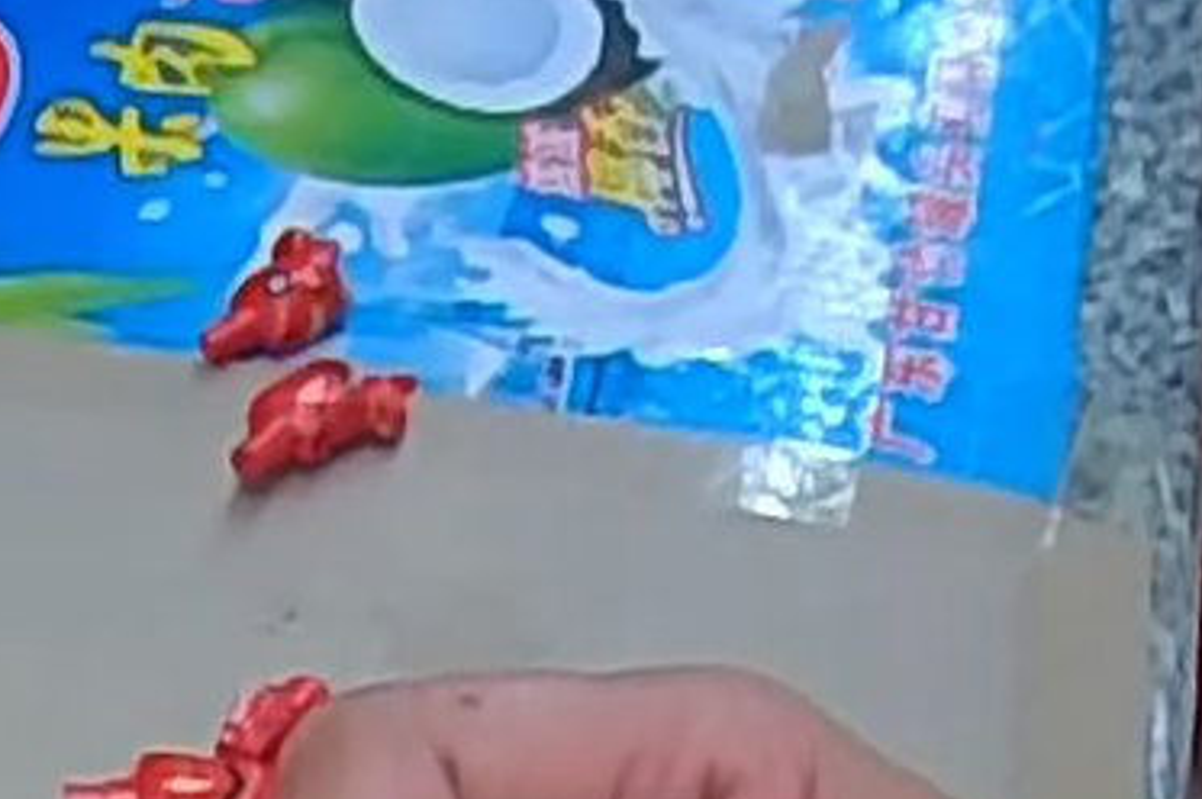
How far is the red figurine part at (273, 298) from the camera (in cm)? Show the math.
Edges: (331, 239), (219, 369)
Actual size ≈ 3.3 cm
Size in pixels = √((331 − 219)² + (369 − 239)²) = 172 px
Focal length ≈ 2470 px
Depth = focal length × actual size / size in pixels = 2470 × 3.3 / 172 = 47.4 cm
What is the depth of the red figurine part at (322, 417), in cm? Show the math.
Edges: (230, 452), (414, 390)
Actual size ≈ 3.5 cm
Size in pixels = √((414 − 230)² + (452 − 390)²) = 194 px
Depth = focal length × actual size / size in pixels = 2470 × 3.5 / 194 = 44.6 cm
